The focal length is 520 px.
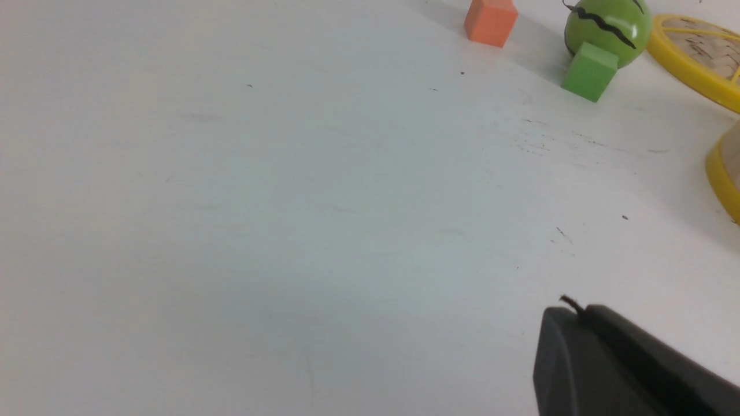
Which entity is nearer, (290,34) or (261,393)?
(261,393)

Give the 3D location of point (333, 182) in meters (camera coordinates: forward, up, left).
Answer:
(0.303, 0.018, 0.023)

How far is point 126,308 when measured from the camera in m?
0.214

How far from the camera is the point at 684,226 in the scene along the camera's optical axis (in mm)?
367

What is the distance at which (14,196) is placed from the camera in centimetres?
23.9

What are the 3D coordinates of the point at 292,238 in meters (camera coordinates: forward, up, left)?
(0.264, -0.012, 0.041)

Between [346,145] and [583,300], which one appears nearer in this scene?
[583,300]

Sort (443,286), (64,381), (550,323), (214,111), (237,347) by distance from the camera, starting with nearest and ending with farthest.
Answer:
(550,323), (64,381), (237,347), (443,286), (214,111)

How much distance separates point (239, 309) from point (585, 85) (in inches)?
14.94

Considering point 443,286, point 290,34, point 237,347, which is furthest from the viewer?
point 290,34

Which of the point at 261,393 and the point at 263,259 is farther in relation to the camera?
the point at 263,259

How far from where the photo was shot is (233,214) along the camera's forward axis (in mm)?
266

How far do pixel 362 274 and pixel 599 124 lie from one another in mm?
292

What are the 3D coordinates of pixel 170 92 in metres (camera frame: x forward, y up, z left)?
(0.325, 0.076, 0.126)

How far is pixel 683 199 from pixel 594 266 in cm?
13.9

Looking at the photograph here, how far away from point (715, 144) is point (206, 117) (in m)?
0.424

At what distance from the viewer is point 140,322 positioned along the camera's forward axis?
0.211 meters

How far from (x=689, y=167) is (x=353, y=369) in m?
0.360

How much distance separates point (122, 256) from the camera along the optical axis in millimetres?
231

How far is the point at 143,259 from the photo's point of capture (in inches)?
9.14

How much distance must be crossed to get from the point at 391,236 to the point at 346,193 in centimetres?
3.8

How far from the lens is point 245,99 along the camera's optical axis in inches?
13.38

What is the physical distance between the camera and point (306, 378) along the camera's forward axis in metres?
0.212
